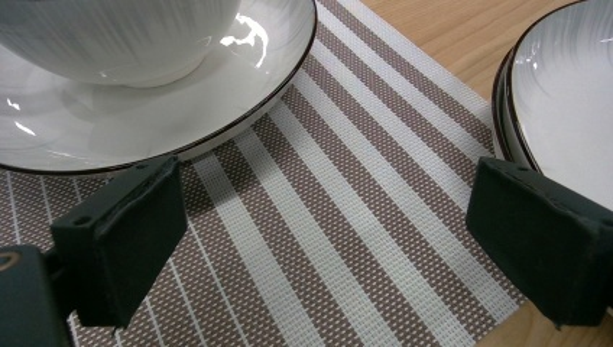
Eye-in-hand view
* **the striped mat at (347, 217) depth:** 13.4cm.
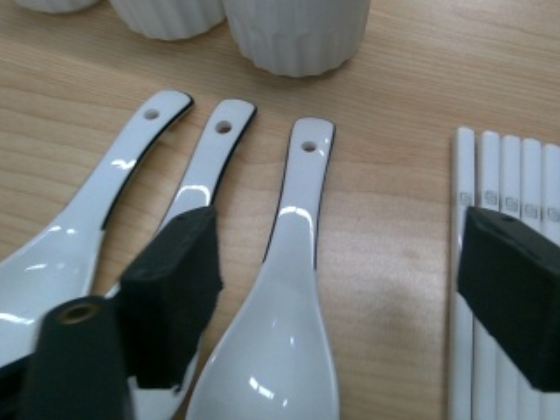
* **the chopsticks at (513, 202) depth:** 13.6cm.
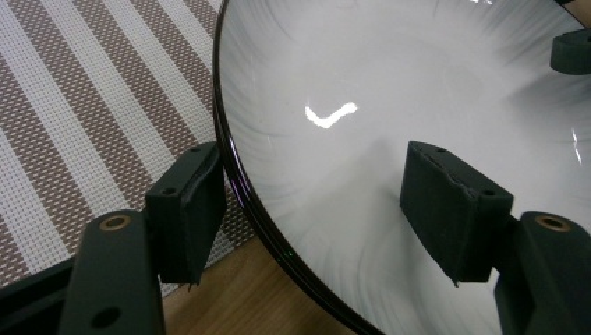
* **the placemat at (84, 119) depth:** 11.8cm.
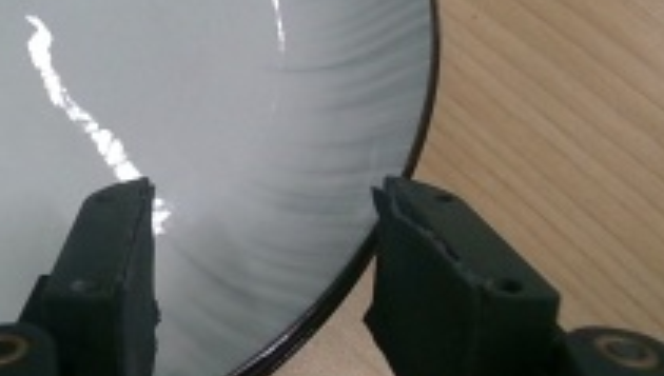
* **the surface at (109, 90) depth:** 13.0cm.
